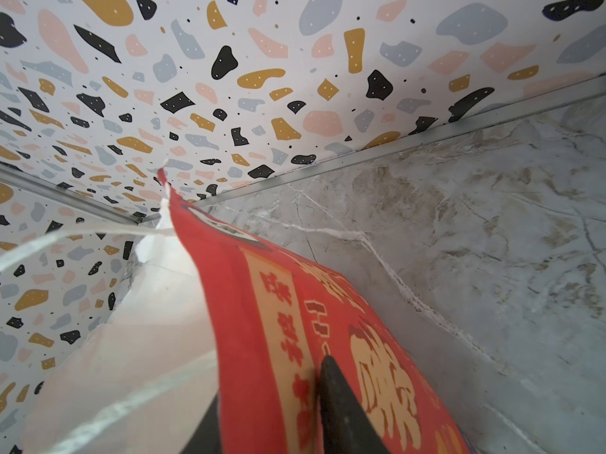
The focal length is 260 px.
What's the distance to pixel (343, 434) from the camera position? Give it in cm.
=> ~6.7 centimetres
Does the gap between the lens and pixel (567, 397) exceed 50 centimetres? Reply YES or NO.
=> NO
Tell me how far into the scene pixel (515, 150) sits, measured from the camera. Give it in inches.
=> ~11.9 inches
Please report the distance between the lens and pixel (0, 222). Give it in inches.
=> ~21.3 inches
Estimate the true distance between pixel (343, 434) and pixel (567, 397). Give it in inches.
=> ~10.5 inches
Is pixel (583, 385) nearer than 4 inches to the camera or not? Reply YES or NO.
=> NO
